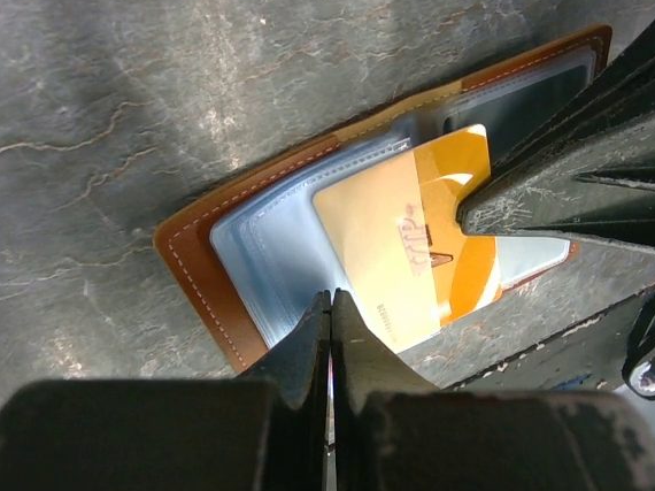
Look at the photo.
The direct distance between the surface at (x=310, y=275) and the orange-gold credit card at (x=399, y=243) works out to 3 cm.
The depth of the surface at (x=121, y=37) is 9 cm.
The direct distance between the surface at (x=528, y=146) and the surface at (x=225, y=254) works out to 9 cm.
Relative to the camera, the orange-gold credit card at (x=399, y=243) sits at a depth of 15 cm.
